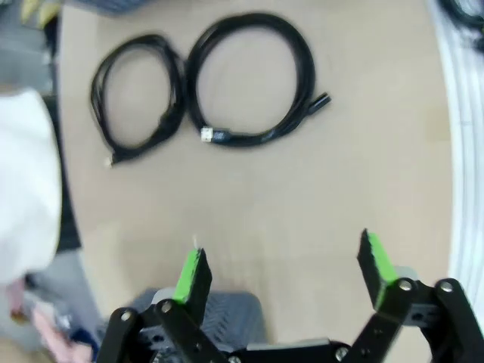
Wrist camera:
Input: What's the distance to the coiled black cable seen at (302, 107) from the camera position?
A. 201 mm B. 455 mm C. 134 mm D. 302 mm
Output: D.
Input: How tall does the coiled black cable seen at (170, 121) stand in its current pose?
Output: 20 mm.
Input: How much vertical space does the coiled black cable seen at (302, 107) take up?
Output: 21 mm.
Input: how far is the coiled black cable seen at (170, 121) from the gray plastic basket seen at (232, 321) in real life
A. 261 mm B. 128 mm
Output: A.
